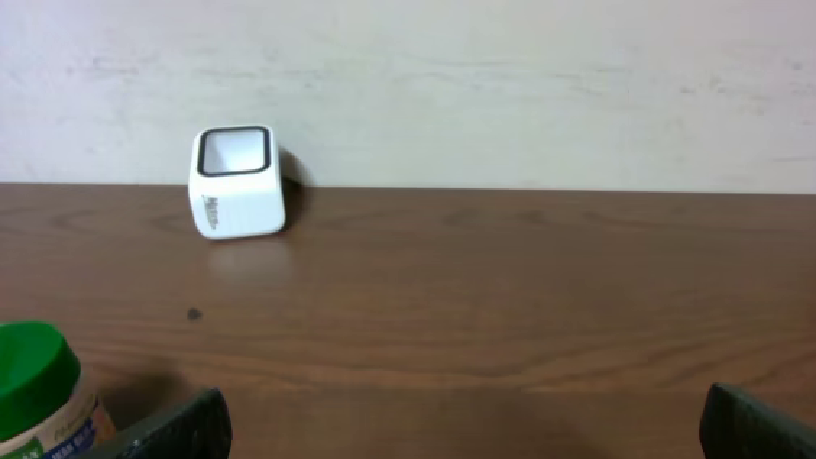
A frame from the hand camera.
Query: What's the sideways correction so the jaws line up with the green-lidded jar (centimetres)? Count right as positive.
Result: -18.3
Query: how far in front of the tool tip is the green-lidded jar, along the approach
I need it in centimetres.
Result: 8.8
